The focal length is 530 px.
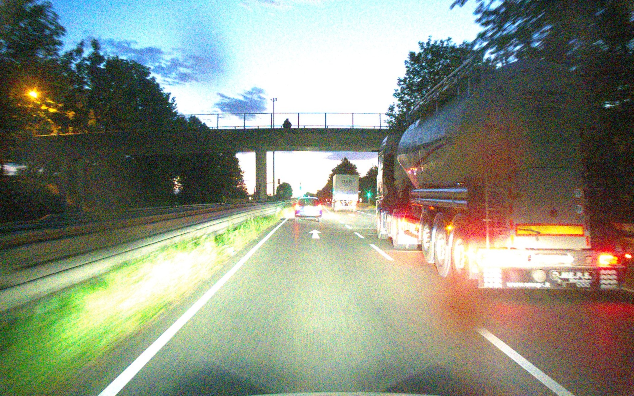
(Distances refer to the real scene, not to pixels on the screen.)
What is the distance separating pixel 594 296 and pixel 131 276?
6.59 meters

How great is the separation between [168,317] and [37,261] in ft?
6.16

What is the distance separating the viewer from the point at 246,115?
117 ft

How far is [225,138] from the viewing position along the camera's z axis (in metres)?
36.3

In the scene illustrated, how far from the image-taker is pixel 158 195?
212 feet

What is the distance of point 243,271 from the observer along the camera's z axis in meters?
10.5

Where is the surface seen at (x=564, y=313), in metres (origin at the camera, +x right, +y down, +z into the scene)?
(3.24, 1.51, 7.14)

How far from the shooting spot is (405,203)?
1807 centimetres

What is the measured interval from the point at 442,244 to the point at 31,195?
1447 inches

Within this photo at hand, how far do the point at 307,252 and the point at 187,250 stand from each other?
206 inches

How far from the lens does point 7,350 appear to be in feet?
12.3

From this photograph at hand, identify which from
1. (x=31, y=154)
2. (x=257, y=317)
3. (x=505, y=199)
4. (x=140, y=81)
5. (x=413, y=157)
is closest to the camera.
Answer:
(x=257, y=317)

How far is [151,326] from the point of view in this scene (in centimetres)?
605

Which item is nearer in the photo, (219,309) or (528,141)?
(219,309)

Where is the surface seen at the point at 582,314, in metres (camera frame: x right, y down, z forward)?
(3.47, 1.52, 7.12)

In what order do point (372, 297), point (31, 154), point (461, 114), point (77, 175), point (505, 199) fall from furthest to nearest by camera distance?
1. point (77, 175)
2. point (31, 154)
3. point (461, 114)
4. point (505, 199)
5. point (372, 297)

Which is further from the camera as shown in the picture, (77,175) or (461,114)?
(77,175)

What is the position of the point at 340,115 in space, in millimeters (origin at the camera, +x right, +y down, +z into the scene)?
(1211, -4988, 35283)

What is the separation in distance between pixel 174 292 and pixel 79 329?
3.17 m

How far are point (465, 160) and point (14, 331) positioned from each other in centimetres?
733

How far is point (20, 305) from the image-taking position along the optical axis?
4.68 meters

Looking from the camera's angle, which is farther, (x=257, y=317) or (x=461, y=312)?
(x=461, y=312)

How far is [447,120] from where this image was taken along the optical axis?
406 inches
